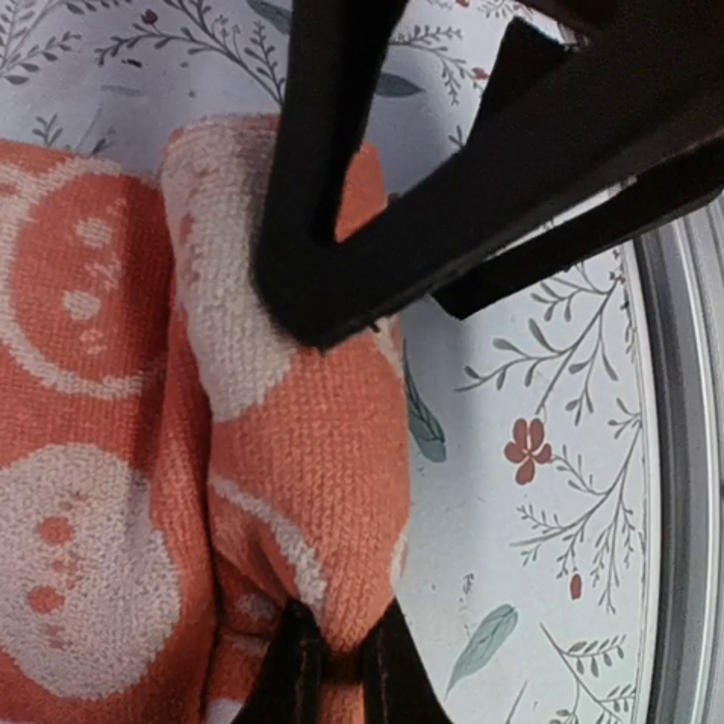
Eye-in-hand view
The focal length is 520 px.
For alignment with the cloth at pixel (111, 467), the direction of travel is left.
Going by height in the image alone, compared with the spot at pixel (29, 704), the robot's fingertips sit higher.
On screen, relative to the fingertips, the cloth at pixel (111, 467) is higher.
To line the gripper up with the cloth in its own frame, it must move 2.9 centimeters up.
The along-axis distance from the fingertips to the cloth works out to 0.9 centimeters.
